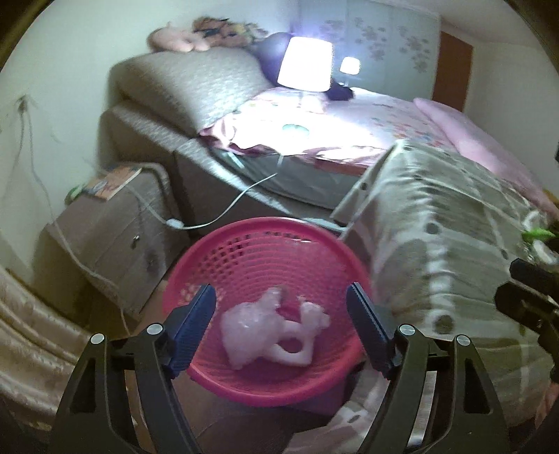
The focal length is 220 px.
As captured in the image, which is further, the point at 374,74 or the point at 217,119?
the point at 374,74

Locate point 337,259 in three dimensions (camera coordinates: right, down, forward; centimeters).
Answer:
(6.5, 3.0, 23.5)

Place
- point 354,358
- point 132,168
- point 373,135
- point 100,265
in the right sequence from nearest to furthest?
point 354,358
point 100,265
point 132,168
point 373,135

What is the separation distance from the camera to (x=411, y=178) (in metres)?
0.24

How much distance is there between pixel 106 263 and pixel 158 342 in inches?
25.85

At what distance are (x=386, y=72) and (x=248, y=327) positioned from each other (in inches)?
145.16

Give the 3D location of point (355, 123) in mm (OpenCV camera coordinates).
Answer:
(332, -475, 817)

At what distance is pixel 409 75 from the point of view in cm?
217.7

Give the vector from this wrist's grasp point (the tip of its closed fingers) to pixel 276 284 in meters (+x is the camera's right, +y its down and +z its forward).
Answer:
(-0.005, 0.042, 0.188)

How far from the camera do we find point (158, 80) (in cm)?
56.1

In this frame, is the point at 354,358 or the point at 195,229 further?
the point at 195,229

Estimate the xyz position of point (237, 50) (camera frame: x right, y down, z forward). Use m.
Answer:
(-0.268, -1.157, 0.991)

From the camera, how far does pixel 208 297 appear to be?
0.339ft

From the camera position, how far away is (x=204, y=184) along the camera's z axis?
70.7 centimetres

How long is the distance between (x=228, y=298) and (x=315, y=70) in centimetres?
66.4

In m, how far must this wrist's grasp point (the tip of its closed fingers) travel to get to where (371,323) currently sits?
0.07

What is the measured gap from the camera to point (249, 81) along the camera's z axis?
0.95 metres

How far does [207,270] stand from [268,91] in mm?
1122

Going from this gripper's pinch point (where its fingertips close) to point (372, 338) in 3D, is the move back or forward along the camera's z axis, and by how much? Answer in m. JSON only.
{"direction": "back", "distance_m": 0.055}

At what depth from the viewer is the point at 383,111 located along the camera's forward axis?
3.525 ft

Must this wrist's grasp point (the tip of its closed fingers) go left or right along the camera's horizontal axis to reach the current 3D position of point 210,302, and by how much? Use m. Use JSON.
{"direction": "left", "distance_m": 0.036}

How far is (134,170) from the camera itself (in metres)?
0.64

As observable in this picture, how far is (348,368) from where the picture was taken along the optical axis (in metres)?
0.14

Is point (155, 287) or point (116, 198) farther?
point (155, 287)

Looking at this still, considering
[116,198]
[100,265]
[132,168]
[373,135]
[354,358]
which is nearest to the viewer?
[354,358]

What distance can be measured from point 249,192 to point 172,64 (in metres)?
0.67

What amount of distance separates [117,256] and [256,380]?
1.971ft
